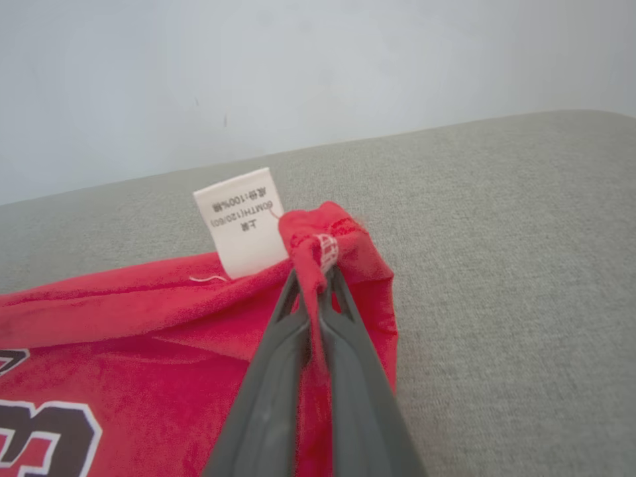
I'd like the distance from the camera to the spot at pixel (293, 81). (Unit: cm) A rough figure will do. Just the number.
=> 49
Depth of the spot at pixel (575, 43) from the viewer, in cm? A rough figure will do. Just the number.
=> 44
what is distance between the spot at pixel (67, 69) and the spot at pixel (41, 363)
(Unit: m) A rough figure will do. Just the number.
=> 0.51
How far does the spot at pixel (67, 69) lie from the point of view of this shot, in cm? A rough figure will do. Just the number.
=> 50
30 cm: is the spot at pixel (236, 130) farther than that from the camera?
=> yep
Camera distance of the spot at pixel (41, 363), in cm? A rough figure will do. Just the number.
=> 17
